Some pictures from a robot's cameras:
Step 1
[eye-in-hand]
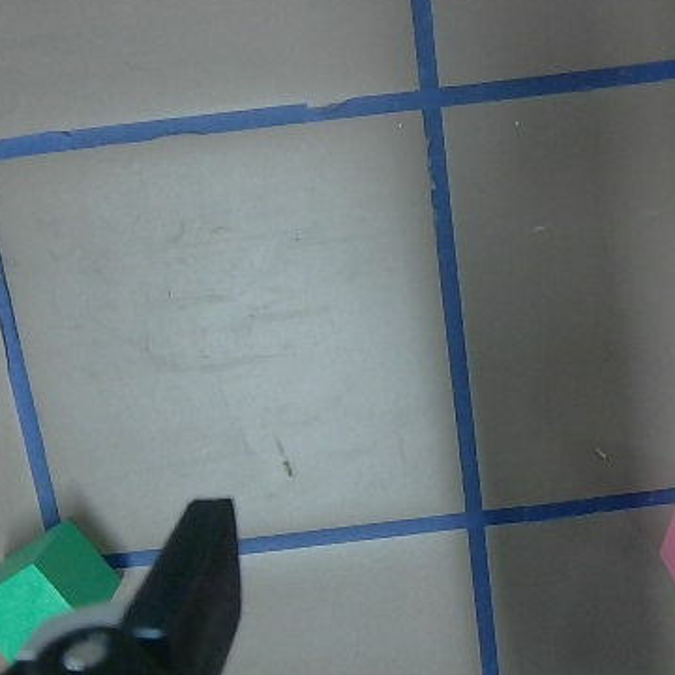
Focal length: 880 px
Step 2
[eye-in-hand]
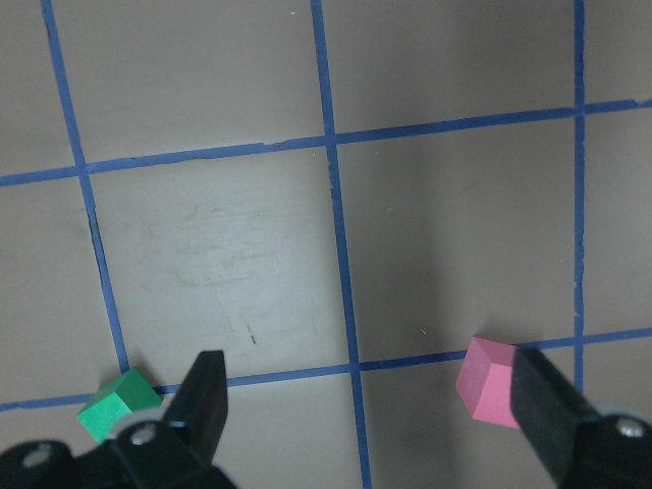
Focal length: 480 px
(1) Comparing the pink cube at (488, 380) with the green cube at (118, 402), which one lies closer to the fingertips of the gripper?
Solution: The pink cube.
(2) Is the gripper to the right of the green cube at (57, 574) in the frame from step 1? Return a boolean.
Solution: True
